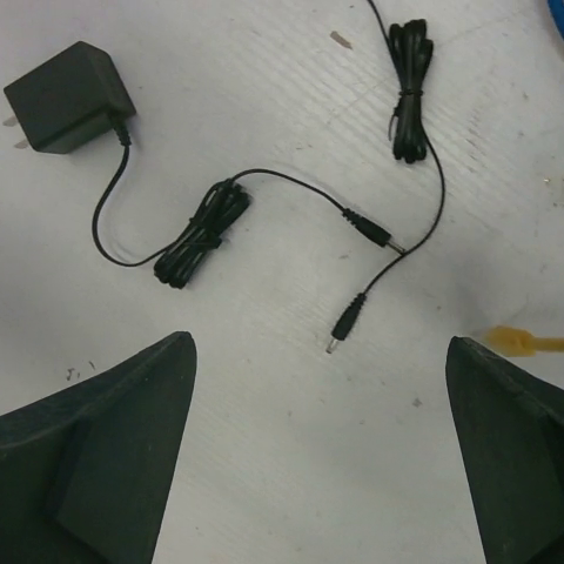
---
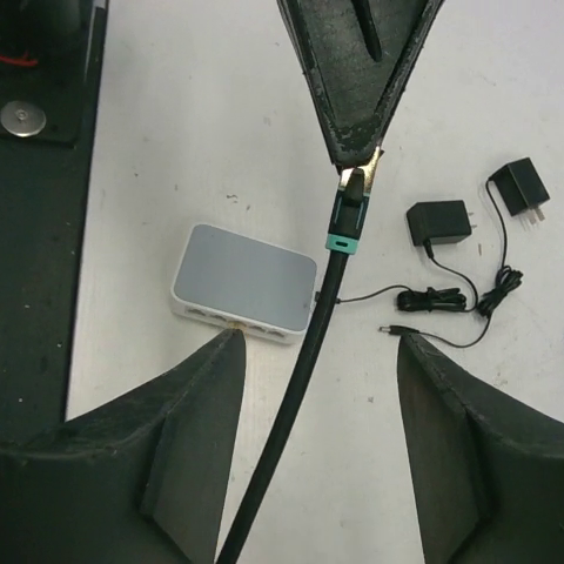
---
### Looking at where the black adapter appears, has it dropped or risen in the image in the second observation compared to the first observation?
Dropped

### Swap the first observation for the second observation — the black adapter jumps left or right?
Right

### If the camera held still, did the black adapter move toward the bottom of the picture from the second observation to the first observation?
No

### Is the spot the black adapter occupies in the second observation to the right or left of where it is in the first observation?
Right

